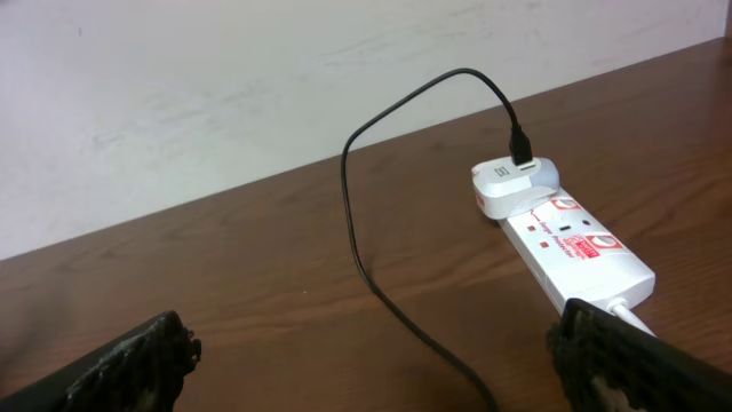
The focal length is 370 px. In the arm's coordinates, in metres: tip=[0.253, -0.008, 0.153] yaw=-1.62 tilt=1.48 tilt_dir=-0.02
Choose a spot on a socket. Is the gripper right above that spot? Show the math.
Socket: pixel (578, 245)
Going straight down, the gripper lands: below the image
Offset right in the image ≈ 0.126 m
Offset up in the image ≈ 0.160 m
Image right, in the arm's axes = (cos(yaw), sin(yaw)) = (cos(-1.62), sin(-1.62)) = (-0.049, -0.999)
Image up, in the arm's axes = (-sin(yaw), cos(yaw)) = (0.999, -0.049)
Move = offset right × image right + offset up × image up = 0.126 × (-0.049, -0.999) + 0.160 × (0.999, -0.049) = (0.154, -0.134) m
Goal = tip + move = (0.253, -0.008) + (0.154, -0.134) = (0.407, -0.142) m
Length of the move = √(0.154² + (-0.134)²) = 0.204 m
Lined up (within 0.02 m)? 0.204 ≥ 0.02, so no
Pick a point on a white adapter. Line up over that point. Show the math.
White adapter: pixel (515, 185)
Going straight down, the gripper lands: below the image
Offset right in the image ≈ 0.102 m
Offset up in the image ≈ 0.218 m
Image right, in the arm's axes = (cos(yaw), sin(yaw)) = (cos(-1.62), sin(-1.62)) = (-0.049, -0.999)
Image up, in the arm's axes = (-sin(yaw), cos(yaw)) = (0.999, -0.049)
Move = offset right × image right + offset up × image up = 0.102 × (-0.049, -0.999) + 0.218 × (0.999, -0.049) = (0.213, -0.113) m
Goal = tip + move = (0.253, -0.008) + (0.213, -0.113) = (0.466, -0.121) m
Length of the move = √(0.213² + (-0.113)²) = 0.241 m
Lined up already (within 0.02 m)? 0.241 ≥ 0.02, so no
